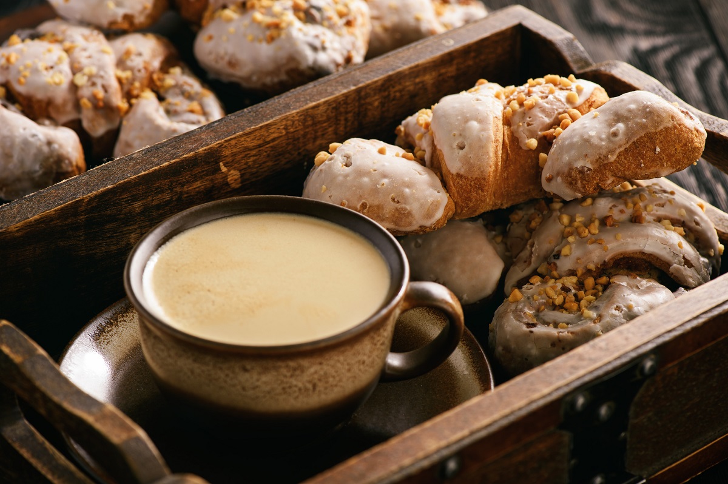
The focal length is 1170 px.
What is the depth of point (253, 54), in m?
0.558
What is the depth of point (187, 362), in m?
0.377
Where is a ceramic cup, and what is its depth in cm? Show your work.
Location: (290, 367)
Edges: (141, 341), (461, 332)
Span in pixels = √((461 − 141)² + (341 − 332)²) = 320 px
True span ≈ 10.5 cm
Distance = focal length × true span ÷ span in pixels = 1170 × 10.5 ÷ 320 = 38.4 cm
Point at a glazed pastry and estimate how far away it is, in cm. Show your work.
Location: (622, 239)
Edges: (518, 254), (714, 232)
Span in pixels = √((714 − 518)² + (254 − 232)²) = 197 px
True span ≈ 7.9 cm
Distance = focal length × true span ÷ span in pixels = 1170 × 7.9 ÷ 197 = 46.9 cm
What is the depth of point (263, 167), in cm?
50.2
